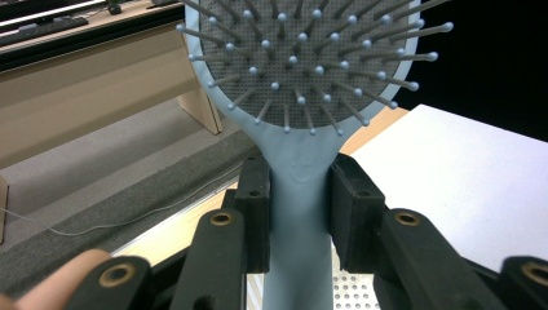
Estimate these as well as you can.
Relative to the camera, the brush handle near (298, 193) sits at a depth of 9.2 cm.
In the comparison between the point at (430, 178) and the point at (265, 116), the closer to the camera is the point at (265, 116).
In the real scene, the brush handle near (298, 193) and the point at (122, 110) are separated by 153.2 cm, point to point.
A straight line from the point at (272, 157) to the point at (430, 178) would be 34.0 cm long.
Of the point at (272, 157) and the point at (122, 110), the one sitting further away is the point at (122, 110).
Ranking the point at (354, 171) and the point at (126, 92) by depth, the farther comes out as the point at (126, 92).
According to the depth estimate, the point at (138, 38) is 128.8 cm from the camera.
